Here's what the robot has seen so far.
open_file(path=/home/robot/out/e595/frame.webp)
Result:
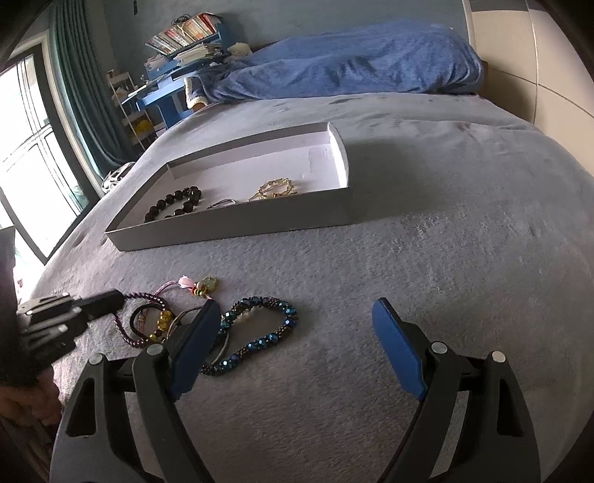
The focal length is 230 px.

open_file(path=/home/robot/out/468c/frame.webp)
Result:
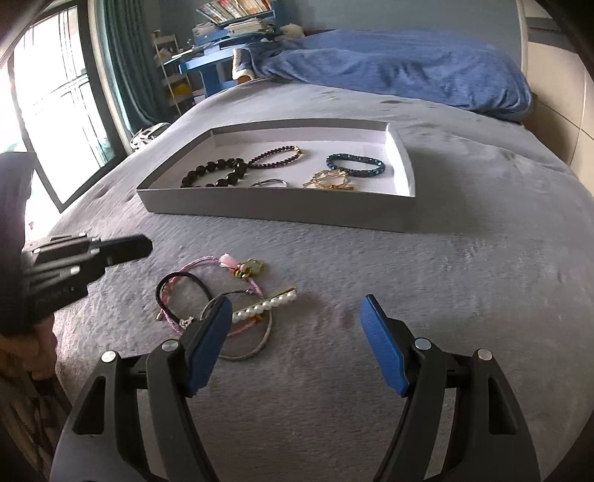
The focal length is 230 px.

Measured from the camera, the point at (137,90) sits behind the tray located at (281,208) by 105.4 cm.
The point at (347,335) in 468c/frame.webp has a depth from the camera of 12.4 cm.
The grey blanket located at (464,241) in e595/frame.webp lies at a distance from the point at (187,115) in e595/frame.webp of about 212.7 cm.
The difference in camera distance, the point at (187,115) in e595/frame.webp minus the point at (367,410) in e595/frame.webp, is 152.3 cm.
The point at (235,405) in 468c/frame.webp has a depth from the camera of 9.9 cm.
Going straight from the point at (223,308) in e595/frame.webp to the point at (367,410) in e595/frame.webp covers 11.5 cm.
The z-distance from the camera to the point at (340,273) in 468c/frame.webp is 15.6 cm.
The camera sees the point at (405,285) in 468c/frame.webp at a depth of 14.1 cm.
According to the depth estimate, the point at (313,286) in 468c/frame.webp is 15.1 cm from the camera.
